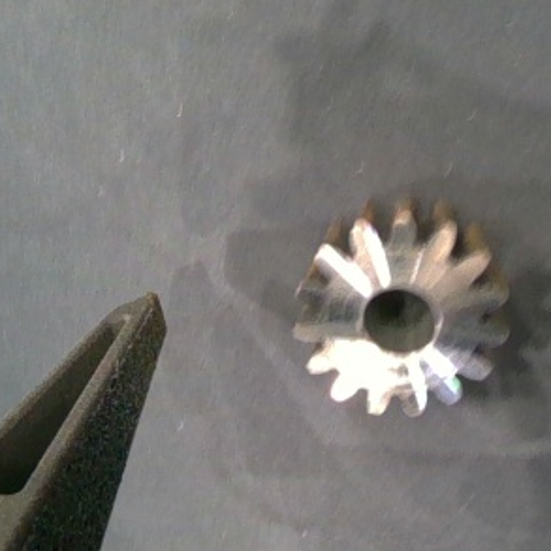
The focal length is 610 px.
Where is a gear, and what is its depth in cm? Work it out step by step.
Location: (401, 320)
Edges: (303, 308), (499, 308)
Apparent span = 499 - 303 = 196 px
Actual span ≈ 3.8 cm
Depth = focal length × actual span / apparent span = 610 × 3.8 / 196 = 11.8 cm
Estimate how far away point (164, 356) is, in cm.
15.5
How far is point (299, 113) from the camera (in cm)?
13.0
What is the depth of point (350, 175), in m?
0.134
